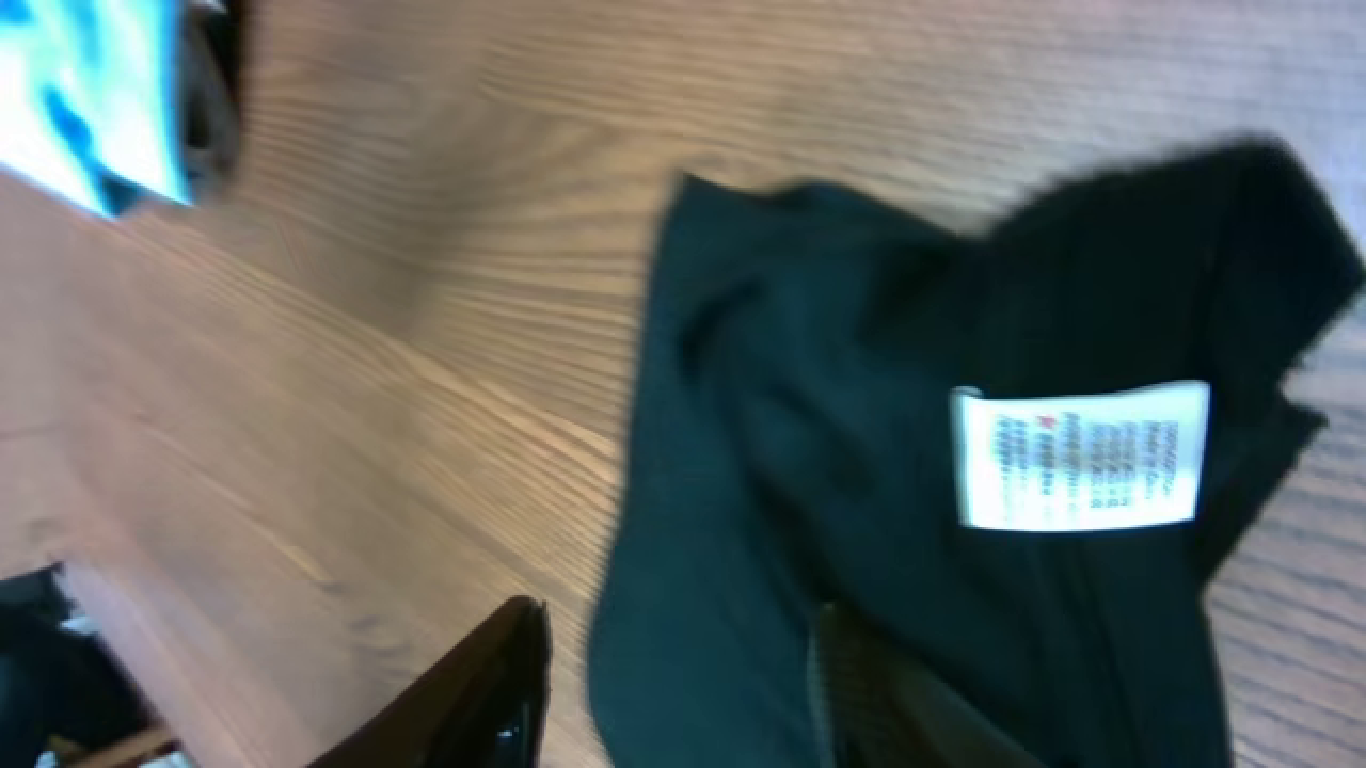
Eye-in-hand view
Operator: Would you mind estimating how wide the white label at (1078,453) is (cm)? Roughly is fine. Reply in plain English.
Robot: Width-wise, the white label at (1078,453) comes in at 4 cm.
Operator: the depth at the white label at (1078,453) (cm)? Roughly is fine. Reply in plain English.
Robot: In this image, the depth of the white label at (1078,453) is roughly 18 cm.
